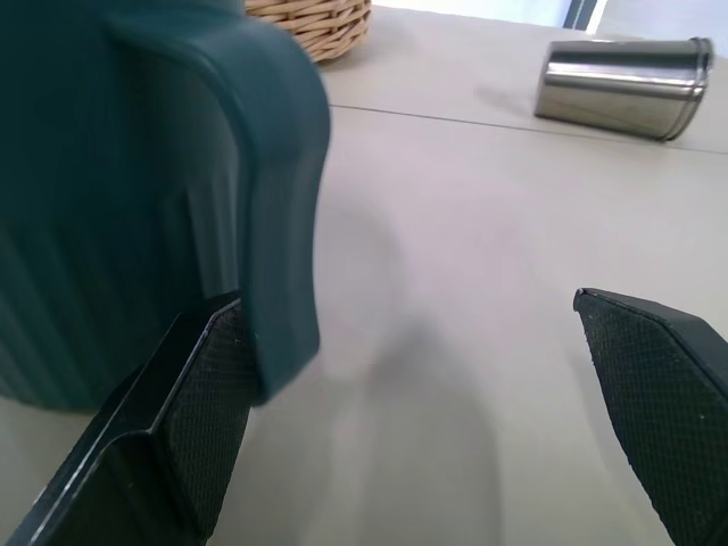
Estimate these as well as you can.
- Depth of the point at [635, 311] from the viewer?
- 8.0 centimetres
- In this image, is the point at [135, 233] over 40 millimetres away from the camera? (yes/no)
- Yes
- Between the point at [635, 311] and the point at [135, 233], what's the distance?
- 9.1 centimetres
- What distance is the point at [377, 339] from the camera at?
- 13.6 centimetres
